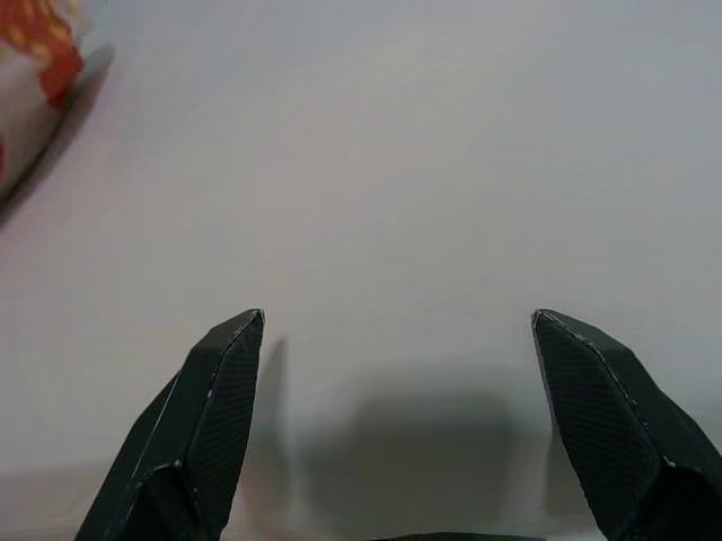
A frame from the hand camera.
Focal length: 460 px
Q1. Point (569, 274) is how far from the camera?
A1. 11.7 centimeters

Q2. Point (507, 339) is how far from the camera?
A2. 11.4 centimeters

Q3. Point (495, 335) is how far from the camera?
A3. 11.5 centimeters

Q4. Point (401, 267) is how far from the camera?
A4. 13.5 centimeters

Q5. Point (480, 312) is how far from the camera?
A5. 11.9 centimeters

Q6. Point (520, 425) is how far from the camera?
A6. 10.9 centimeters

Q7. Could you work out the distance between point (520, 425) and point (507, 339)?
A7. 2.1 centimeters

